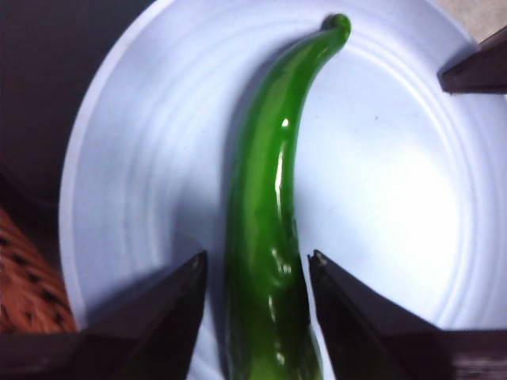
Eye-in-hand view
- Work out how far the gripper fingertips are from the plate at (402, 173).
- About 93 millimeters straight-line.
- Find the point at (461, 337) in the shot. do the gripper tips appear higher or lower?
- The gripper tips are higher in the shot.
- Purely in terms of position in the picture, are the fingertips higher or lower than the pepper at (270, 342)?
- The fingertips are higher in the picture.
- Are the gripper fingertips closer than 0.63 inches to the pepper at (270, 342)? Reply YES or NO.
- NO
